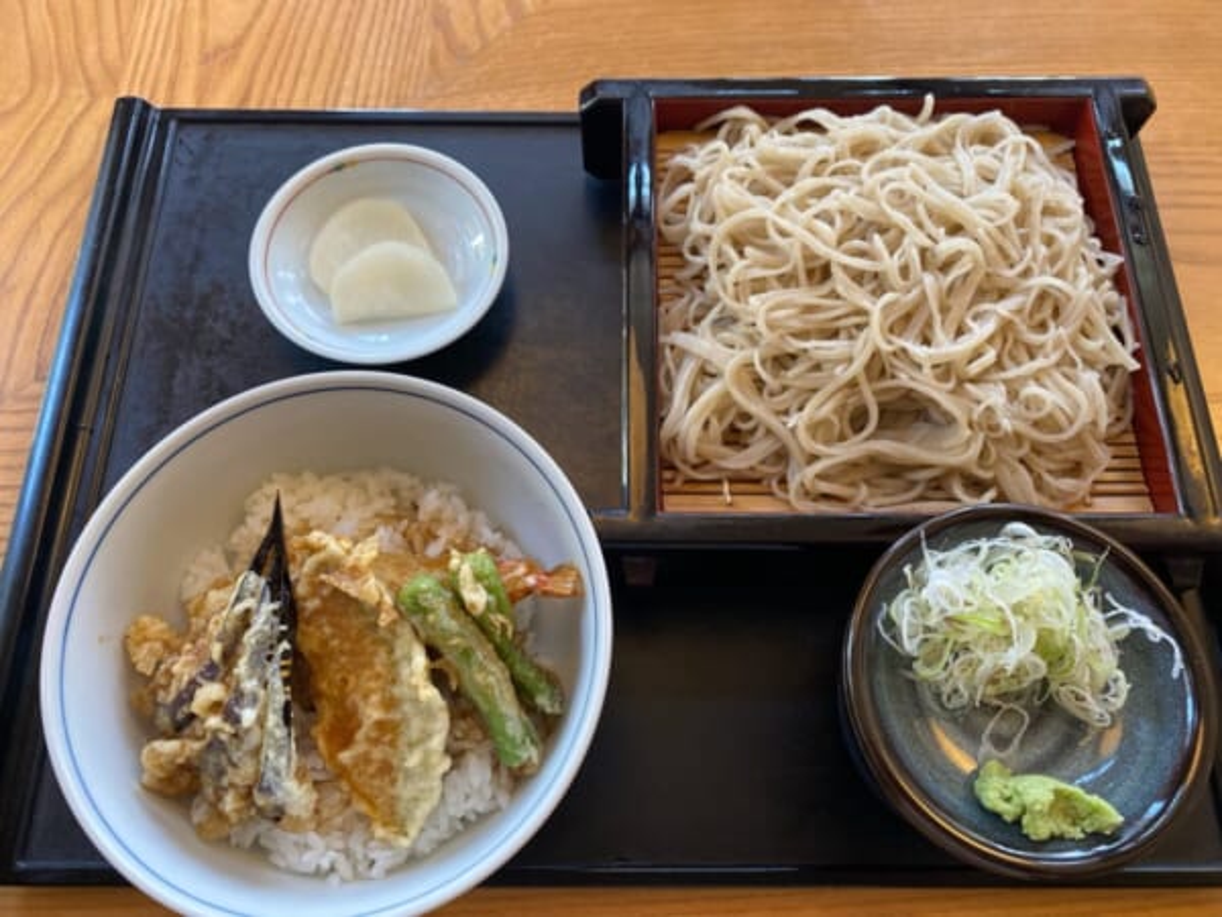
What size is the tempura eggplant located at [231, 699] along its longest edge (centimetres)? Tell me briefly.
Looks like 9.4 cm.
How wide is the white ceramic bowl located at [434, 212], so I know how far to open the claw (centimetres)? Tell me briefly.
About 9.3 cm across.
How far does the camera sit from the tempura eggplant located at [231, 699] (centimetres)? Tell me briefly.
About 41.8 cm.
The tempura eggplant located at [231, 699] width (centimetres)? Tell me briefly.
4.0 cm or so.
